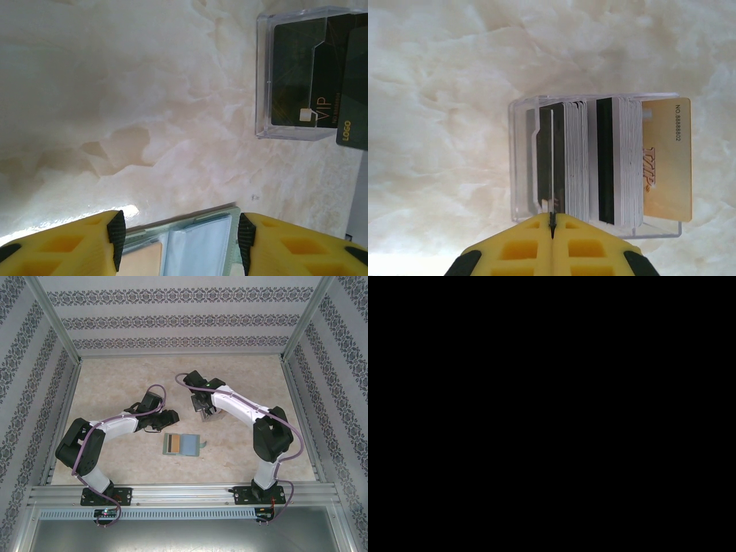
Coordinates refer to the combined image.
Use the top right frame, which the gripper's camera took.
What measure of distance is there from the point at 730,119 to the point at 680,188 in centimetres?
15.0

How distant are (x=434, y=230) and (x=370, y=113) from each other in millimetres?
105

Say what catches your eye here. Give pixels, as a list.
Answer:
- clear box [518, 172]

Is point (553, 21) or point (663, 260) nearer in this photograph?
point (553, 21)

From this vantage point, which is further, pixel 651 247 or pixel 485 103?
pixel 651 247

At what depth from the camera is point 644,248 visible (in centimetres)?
22.5

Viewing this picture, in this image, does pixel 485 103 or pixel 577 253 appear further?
pixel 485 103

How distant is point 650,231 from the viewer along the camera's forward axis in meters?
0.226

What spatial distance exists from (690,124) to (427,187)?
20.4 cm

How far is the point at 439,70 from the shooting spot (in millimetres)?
185

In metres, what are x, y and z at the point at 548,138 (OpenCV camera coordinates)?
(-0.003, -0.002, 0.156)

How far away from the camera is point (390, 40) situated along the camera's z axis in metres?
0.178

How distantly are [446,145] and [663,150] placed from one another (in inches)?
6.64

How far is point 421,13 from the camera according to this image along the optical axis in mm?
182

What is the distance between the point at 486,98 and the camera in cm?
19.3

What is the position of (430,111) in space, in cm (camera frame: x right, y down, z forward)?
(-10.0, -2.4, 18.4)

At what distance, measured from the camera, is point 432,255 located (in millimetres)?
186

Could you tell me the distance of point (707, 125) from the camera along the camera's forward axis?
0.782 ft
